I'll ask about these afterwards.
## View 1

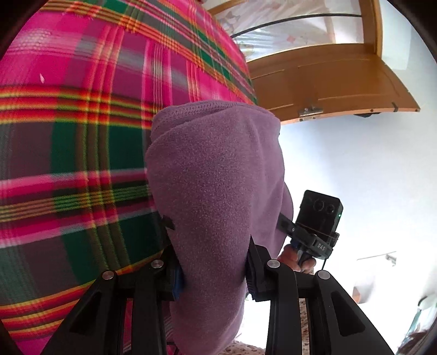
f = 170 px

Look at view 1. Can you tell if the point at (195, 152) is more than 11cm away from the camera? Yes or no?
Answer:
no
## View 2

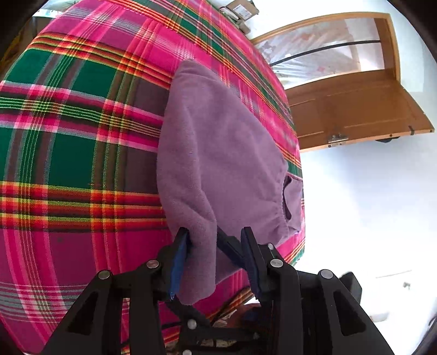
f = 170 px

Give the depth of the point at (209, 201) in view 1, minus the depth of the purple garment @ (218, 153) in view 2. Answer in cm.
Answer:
-8.9
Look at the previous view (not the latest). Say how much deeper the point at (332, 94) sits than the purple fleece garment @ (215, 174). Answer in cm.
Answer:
78.0
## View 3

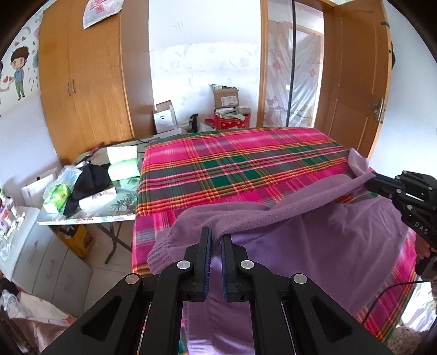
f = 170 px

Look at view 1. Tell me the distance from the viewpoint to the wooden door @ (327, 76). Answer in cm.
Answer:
91.6
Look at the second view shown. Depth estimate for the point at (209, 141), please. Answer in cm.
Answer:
16.1
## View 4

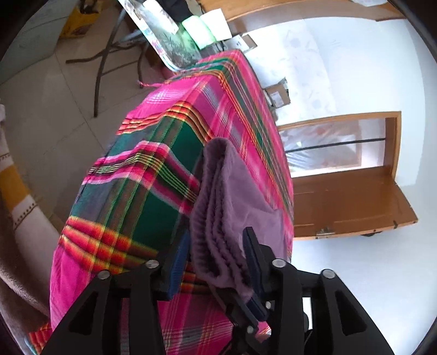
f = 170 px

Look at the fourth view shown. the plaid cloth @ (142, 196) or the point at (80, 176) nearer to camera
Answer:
plaid cloth @ (142, 196)
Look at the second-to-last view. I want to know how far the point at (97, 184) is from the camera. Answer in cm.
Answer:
55.0
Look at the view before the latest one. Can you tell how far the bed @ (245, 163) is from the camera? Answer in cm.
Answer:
43.1
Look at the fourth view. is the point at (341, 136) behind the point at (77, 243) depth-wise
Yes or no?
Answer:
yes
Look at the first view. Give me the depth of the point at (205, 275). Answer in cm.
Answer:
8.3
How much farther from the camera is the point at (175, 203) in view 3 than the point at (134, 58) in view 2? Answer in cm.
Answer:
20.1
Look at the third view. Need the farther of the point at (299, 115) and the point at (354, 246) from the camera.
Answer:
point at (299, 115)
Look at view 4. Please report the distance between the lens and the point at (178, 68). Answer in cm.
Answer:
34.3
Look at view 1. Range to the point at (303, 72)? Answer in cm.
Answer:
105.7
